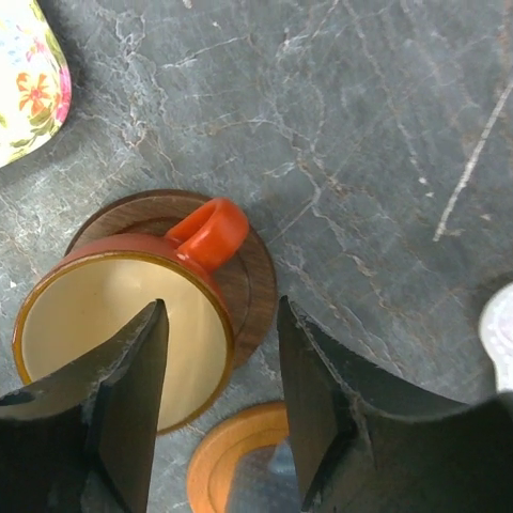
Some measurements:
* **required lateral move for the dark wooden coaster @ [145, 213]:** left
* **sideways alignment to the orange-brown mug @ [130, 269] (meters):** left 0.027
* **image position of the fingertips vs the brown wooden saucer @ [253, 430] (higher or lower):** higher
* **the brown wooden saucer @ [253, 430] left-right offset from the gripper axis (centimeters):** right 1.4
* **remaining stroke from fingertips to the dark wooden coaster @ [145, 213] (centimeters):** 4.3
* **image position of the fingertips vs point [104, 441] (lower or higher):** higher
